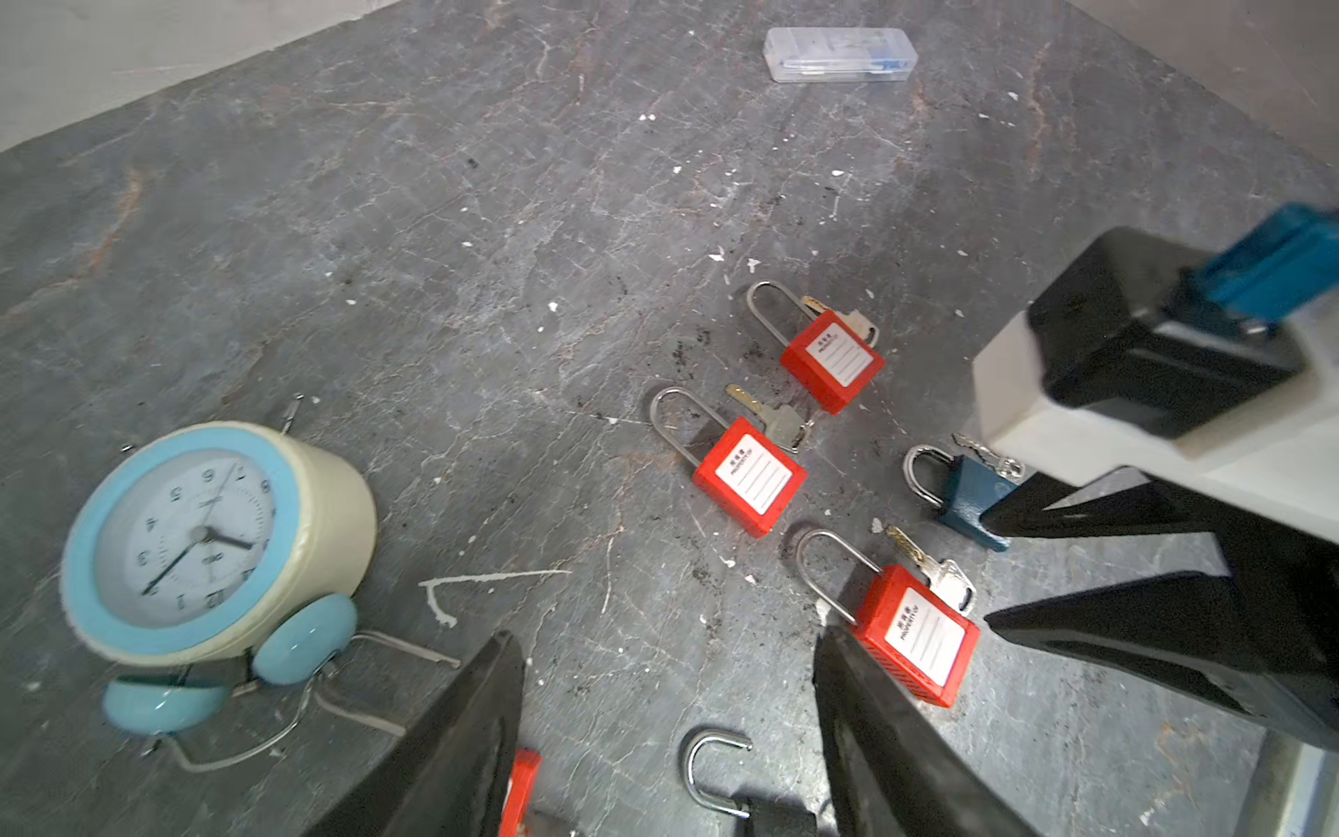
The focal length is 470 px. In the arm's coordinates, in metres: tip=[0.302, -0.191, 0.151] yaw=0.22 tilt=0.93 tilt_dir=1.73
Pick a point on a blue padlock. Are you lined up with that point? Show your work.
Blue padlock: pixel (973, 489)
Where the gripper would land, going straight down: (641, 655)
Gap right in the picture: about 0.177 m
Gap up in the picture: about 0.073 m
Picture right, in the arm's axes = (cos(yaw), sin(yaw)) = (cos(0.22), sin(0.22)) = (0.976, 0.218)
Picture up, in the arm's axes = (-sin(yaw), cos(yaw)) = (-0.218, 0.976)
Move = gap right * picture right + gap up * picture up = 0.177 * (0.976, 0.218) + 0.073 * (-0.218, 0.976) = (0.157, 0.110) m
New position = tip + move = (0.302, -0.191) + (0.157, 0.110) = (0.459, -0.081) m
Distance to move = sqrt(0.157^2 + 0.110^2) = 0.192 m
Lined up (within 0.02 m)? 0.192 >= 0.02, so no
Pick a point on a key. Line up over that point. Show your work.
Key: pixel (783, 425)
Where the gripper would land, going straight down: (641, 655)
Gap right in the picture: about 0.079 m
Gap up in the picture: about 0.108 m
Picture right, in the arm's axes = (cos(yaw), sin(yaw)) = (cos(0.22), sin(0.22)) = (0.976, 0.218)
Picture up, in the arm's axes = (-sin(yaw), cos(yaw)) = (-0.218, 0.976)
Move = gap right * picture right + gap up * picture up = 0.079 * (0.976, 0.218) + 0.108 * (-0.218, 0.976) = (0.054, 0.123) m
New position = tip + move = (0.302, -0.191) + (0.054, 0.123) = (0.356, -0.068) m
Distance to move = sqrt(0.054^2 + 0.123^2) = 0.134 m
Already lined up (within 0.02 m)? 0.134 >= 0.02, so no
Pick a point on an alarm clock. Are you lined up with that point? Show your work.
Alarm clock: pixel (225, 527)
Where the gripper would land, going straight down: (641, 655)
Gap right in the picture: about -0.161 m
Gap up in the picture: about 0.042 m
Picture right, in the arm's axes = (cos(yaw), sin(yaw)) = (cos(0.22), sin(0.22)) = (0.976, 0.218)
Picture up, in the arm's axes = (-sin(yaw), cos(yaw)) = (-0.218, 0.976)
Move = gap right * picture right + gap up * picture up = -0.161 * (0.976, 0.218) + 0.042 * (-0.218, 0.976) = (-0.166, 0.006) m
New position = tip + move = (0.302, -0.191) + (-0.166, 0.006) = (0.136, -0.185) m
Distance to move = sqrt((-0.166)^2 + 0.006^2) = 0.166 m
Lined up (within 0.02 m)? 0.166 >= 0.02, so no
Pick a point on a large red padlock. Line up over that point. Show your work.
Large red padlock: pixel (830, 358)
Where the gripper would land, going straight down: (641, 655)
Gap right in the picture: about 0.104 m
Gap up in the picture: about 0.140 m
Picture right, in the arm's axes = (cos(yaw), sin(yaw)) = (cos(0.22), sin(0.22)) = (0.976, 0.218)
Picture up, in the arm's axes = (-sin(yaw), cos(yaw)) = (-0.218, 0.976)
Move = gap right * picture right + gap up * picture up = 0.104 * (0.976, 0.218) + 0.140 * (-0.218, 0.976) = (0.071, 0.159) m
New position = tip + move = (0.302, -0.191) + (0.071, 0.159) = (0.373, -0.032) m
Distance to move = sqrt(0.071^2 + 0.159^2) = 0.174 m
Already lined up (within 0.02 m)? 0.174 >= 0.02, so no
